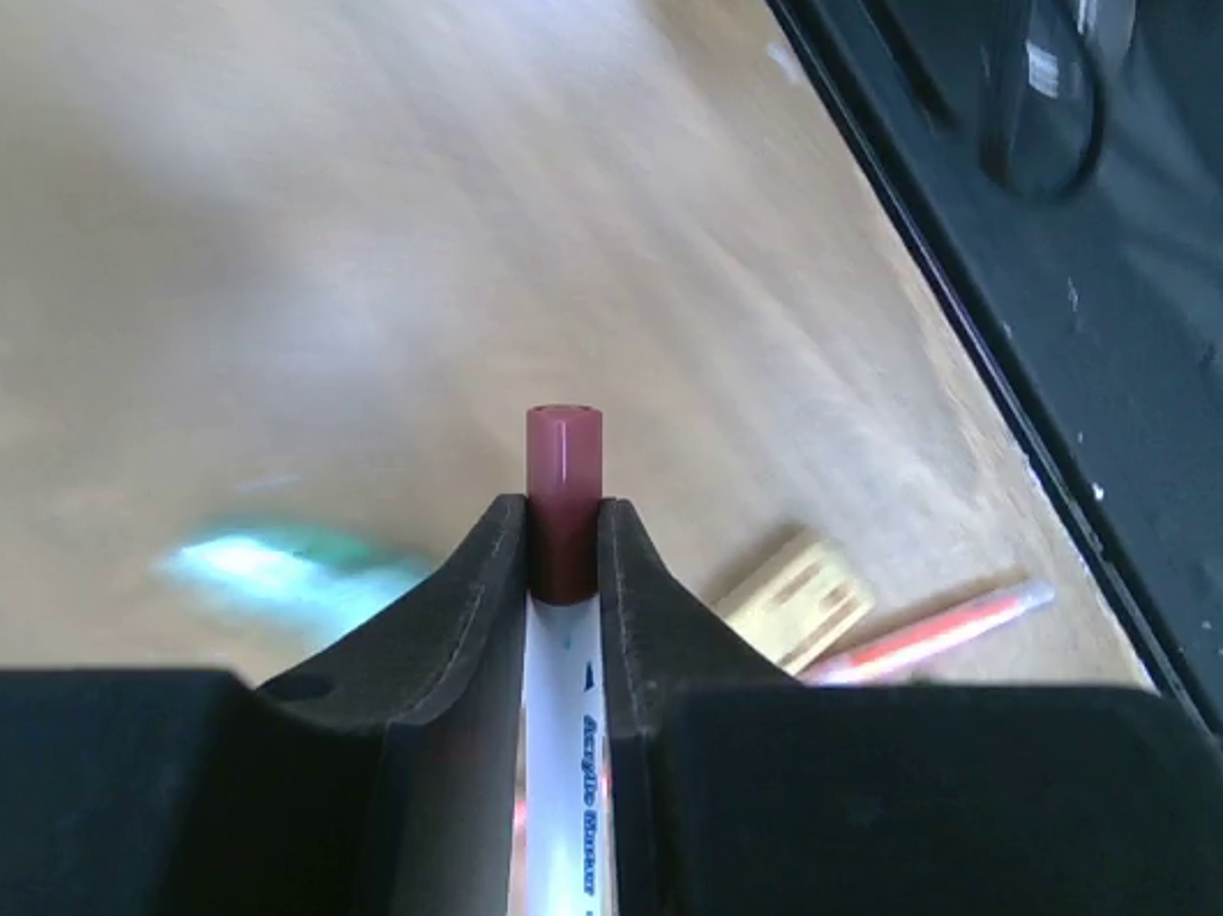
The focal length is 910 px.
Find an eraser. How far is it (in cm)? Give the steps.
Location: (794, 598)
Edge pixels: (761, 563), (832, 642)
Size in the image = √((832 - 761)² + (642 - 563)²) = 106 px
Physical size ≈ 2.4 cm
Distance = focal length × physical size / size in the image = 910 × 2.4 / 106 = 20.6 cm
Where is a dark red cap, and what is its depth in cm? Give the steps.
Location: (564, 469)
Edge pixels: (564, 404), (564, 603)
Size in the image = 603 - 404 = 199 px
Physical size ≈ 3.1 cm
Distance = focal length × physical size / size in the image = 910 × 3.1 / 199 = 14.2 cm
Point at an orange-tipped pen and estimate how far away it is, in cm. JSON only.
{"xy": [933, 633], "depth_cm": 22.0}
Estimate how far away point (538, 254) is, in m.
0.20
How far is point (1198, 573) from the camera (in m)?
0.23
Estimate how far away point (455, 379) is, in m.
0.20
